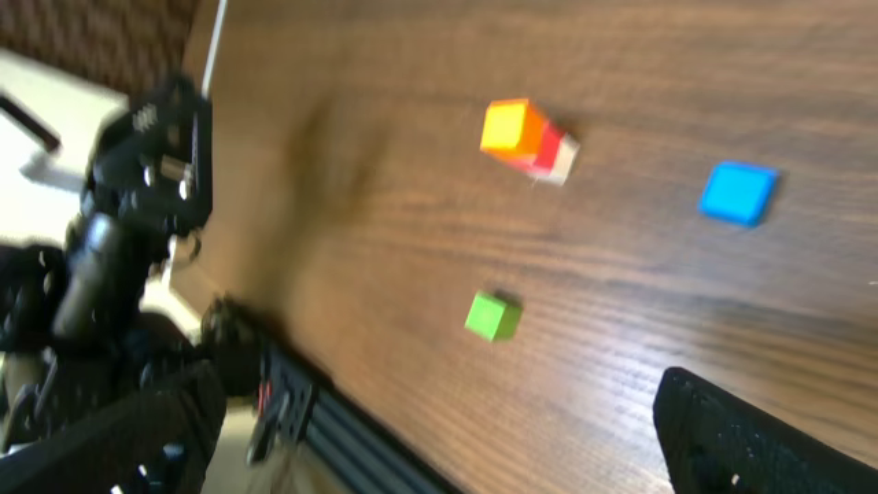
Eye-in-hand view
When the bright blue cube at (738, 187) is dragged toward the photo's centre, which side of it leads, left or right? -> Left
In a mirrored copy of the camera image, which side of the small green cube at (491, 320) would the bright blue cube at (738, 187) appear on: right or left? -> Left
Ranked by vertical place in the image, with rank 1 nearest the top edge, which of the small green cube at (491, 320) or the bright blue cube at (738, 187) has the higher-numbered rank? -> The small green cube
